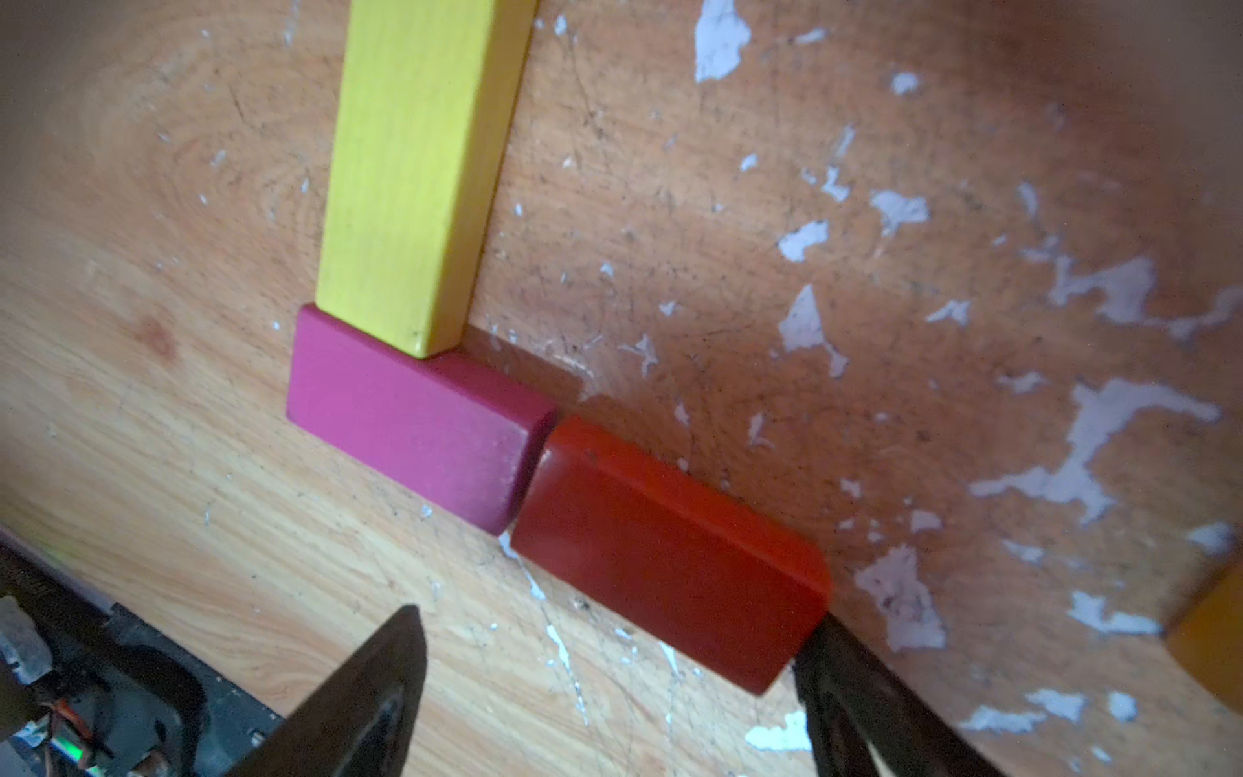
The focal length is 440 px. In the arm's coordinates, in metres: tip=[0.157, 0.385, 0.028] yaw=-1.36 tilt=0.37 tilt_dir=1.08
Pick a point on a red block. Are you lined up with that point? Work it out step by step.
Red block: at (665, 559)
Spot straight below the gripper: (627, 585)
Gap right in the picture ≈ 0.011 m
Gap up in the picture ≈ 0.019 m
Picture right, in the arm's axes = (cos(yaw), sin(yaw)) = (cos(-1.36), sin(-1.36)) = (0.209, -0.978)
Picture up, in the arm's axes = (-sin(yaw), cos(yaw)) = (0.978, 0.209)
Move = gap right × picture right + gap up × picture up = 0.011 × (0.209, -0.978) + 0.019 × (0.978, 0.209) = (0.021, -0.007) m
New position = tip + move = (0.157, 0.385) + (0.021, -0.007) = (0.178, 0.378) m
Distance to move = √(0.021² + (-0.007)²) = 0.022 m
Lined up (within 0.02 m)? 0.022 ≥ 0.02, so no
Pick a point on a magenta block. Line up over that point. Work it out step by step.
Magenta block: at (410, 431)
Spot straight below the gripper: (627, 585)
Gap right in the picture ≈ -0.046 m
Gap up in the picture ≈ 0.038 m
Picture right, in the arm's axes = (cos(yaw), sin(yaw)) = (cos(-1.36), sin(-1.36)) = (0.209, -0.978)
Picture up, in the arm's axes = (-sin(yaw), cos(yaw)) = (0.978, 0.209)
Move = gap right × picture right + gap up × picture up = -0.046 × (0.209, -0.978) + 0.038 × (0.978, 0.209) = (0.028, 0.053) m
New position = tip + move = (0.157, 0.385) + (0.028, 0.053) = (0.185, 0.438) m
Distance to move = √(0.028² + 0.053²) = 0.060 m
Lined up to begin with (within 0.02 m)? 0.060 ≥ 0.02, so no
